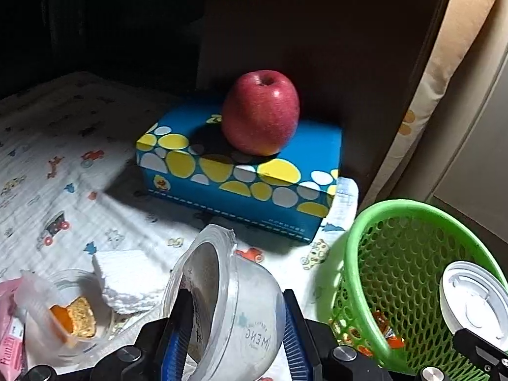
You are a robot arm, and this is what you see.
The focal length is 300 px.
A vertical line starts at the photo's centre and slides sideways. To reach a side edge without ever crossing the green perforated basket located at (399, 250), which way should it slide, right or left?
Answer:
left
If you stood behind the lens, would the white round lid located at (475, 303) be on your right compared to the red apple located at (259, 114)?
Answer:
yes
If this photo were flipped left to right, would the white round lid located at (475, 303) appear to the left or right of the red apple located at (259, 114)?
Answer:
left
